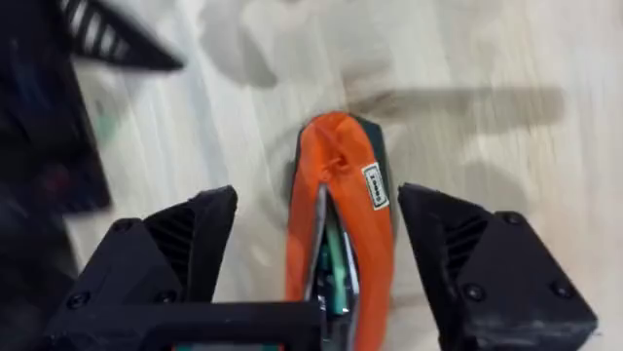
How far is the surface at (110, 63) from where the picture was taken? -> 18.2 cm
how far away is the surface at (568, 319) from the camera in this shot -> 11.5 cm
Work out how far the surface at (289, 53) is from the camera's viewpoint. -> 33.5 cm
Camera distance of the surface at (128, 123)? -> 38.6 cm
Report the depth value at the surface at (465, 285). -> 13.0 cm
Could you estimate how far the surface at (215, 19) is from the camera? -> 34.6 cm
How far off is the surface at (115, 265) from whoever took this picture? -> 14.6 cm
Quick check: how far is the surface at (128, 123) from the surface at (568, 319)? -> 40.5 cm
